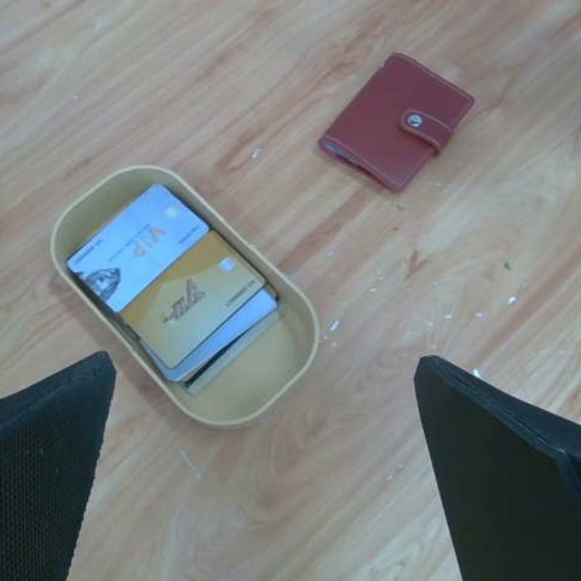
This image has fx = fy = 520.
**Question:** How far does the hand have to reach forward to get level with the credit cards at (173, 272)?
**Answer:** 155 millimeters

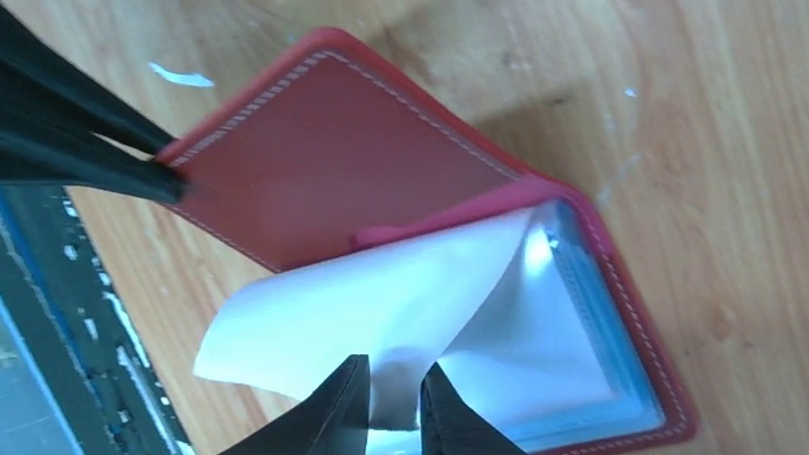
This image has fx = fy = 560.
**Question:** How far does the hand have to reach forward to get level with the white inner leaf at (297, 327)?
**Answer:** 13 millimeters

